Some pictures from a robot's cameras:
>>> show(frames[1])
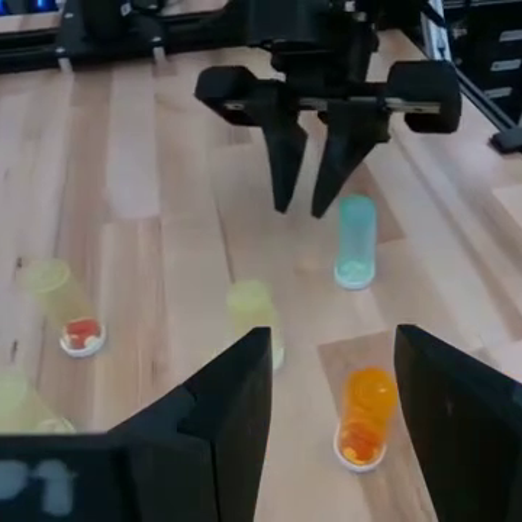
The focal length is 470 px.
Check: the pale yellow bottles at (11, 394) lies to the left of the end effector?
Yes
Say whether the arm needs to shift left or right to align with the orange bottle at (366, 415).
Right
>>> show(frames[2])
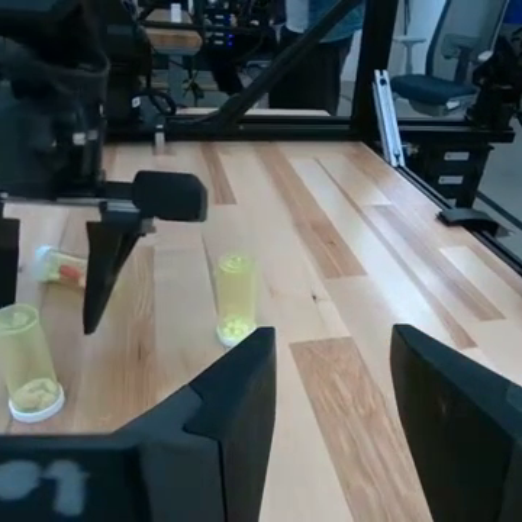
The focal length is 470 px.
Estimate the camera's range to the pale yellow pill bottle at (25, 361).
23.6 cm
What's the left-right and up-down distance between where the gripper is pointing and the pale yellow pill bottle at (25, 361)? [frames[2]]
Left 14.7 cm, down 7.1 cm
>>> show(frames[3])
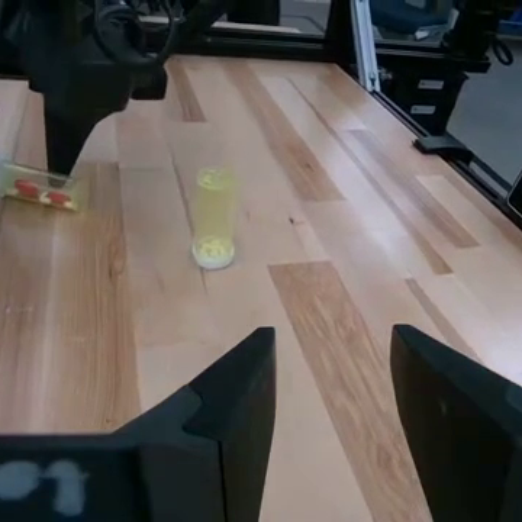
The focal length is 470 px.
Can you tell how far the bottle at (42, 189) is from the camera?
32.2 cm
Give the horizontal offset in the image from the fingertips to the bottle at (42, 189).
Left 18.6 cm
